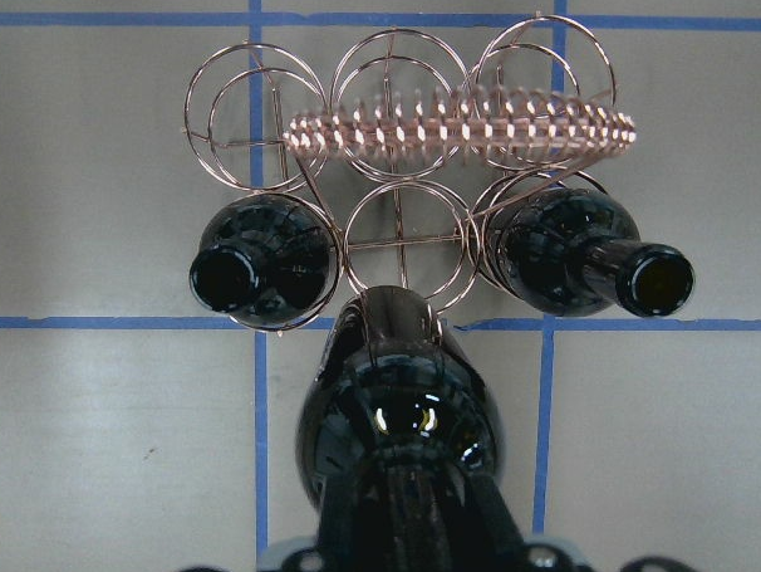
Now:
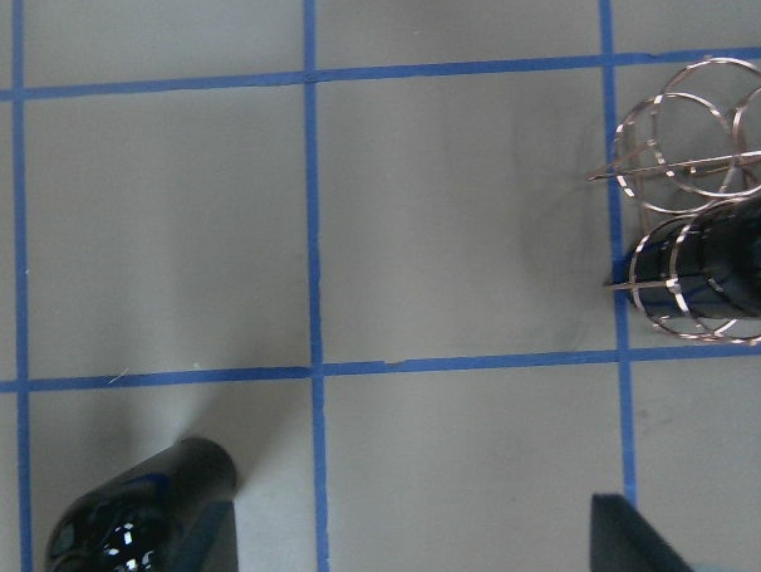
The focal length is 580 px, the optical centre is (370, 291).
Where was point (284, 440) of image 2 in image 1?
out of view
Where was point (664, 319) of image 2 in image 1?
hidden
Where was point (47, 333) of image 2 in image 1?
out of view
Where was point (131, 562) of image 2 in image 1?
out of view
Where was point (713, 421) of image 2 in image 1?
hidden
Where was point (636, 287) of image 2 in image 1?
hidden
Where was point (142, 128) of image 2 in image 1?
out of view
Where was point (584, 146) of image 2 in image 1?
[228, 111]
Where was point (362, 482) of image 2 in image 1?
[10, 429]
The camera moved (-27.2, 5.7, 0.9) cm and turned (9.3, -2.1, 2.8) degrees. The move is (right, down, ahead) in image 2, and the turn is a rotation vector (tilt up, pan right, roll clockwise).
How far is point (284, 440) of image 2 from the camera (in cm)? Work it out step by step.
Same point in image 1: out of view, so can't triangulate
Depth by eye ≈ 46.7 cm
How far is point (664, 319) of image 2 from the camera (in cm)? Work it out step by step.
Same point in image 1: hidden, so can't triangulate
Depth by eye ≈ 45.8 cm
